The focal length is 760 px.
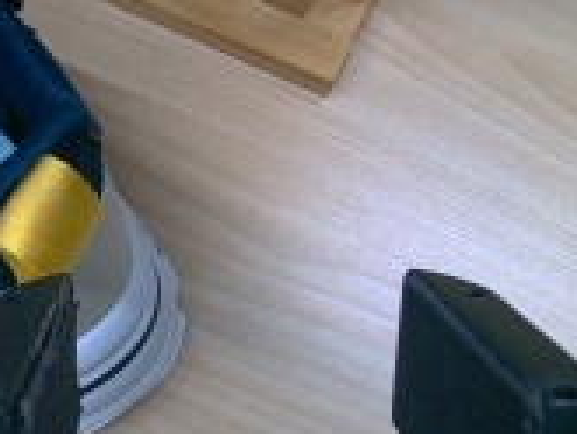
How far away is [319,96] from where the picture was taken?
0.944 feet

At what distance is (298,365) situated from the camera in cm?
24.6

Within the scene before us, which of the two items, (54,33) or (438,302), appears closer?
(438,302)

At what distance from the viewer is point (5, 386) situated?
0.235ft

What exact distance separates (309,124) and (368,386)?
97 millimetres

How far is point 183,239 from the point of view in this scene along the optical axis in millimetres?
258

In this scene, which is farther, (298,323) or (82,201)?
(298,323)

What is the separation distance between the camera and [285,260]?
0.260 meters

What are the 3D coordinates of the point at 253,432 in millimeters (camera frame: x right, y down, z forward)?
(-11, 68, 235)

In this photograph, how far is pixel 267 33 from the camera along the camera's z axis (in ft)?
0.935

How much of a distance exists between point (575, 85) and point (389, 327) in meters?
0.121

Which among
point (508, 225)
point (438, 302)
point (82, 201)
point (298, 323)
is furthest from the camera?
point (508, 225)

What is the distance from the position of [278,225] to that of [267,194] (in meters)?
0.012

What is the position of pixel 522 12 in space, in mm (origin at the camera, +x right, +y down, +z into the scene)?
(88, -78, 316)

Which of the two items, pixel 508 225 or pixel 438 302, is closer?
pixel 438 302

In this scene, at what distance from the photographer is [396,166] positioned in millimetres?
281

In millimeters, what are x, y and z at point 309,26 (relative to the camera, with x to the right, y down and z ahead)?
(6, -69, 288)

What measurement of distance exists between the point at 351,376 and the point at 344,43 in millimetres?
121

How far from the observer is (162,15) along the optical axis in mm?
287

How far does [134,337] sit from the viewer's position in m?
0.206

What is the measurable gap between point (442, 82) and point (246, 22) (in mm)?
76

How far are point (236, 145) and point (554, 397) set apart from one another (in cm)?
20.9

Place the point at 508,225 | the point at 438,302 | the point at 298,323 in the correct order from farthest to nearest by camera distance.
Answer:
the point at 508,225, the point at 298,323, the point at 438,302
